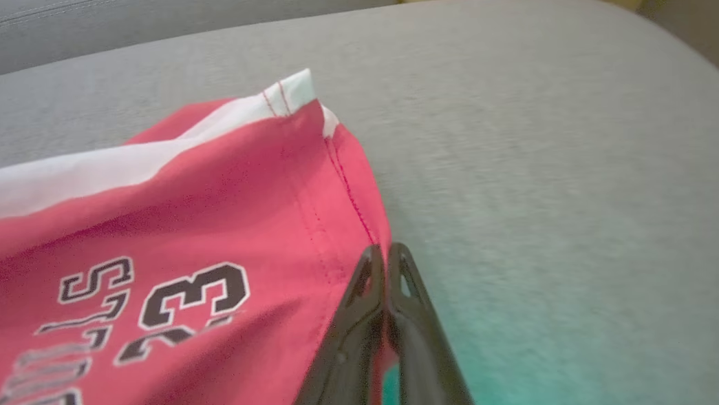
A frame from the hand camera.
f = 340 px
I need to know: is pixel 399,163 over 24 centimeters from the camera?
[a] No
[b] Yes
[a] No

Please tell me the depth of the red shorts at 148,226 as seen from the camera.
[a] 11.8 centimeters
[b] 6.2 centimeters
[a] 11.8 centimeters

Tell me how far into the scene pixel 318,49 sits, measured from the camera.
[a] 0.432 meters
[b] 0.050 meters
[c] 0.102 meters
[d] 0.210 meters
[d] 0.210 meters

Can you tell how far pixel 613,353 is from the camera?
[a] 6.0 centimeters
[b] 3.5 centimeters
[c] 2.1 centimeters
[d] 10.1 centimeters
[d] 10.1 centimeters

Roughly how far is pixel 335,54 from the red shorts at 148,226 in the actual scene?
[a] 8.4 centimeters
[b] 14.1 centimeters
[b] 14.1 centimeters

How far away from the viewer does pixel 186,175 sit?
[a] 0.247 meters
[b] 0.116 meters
[b] 0.116 meters

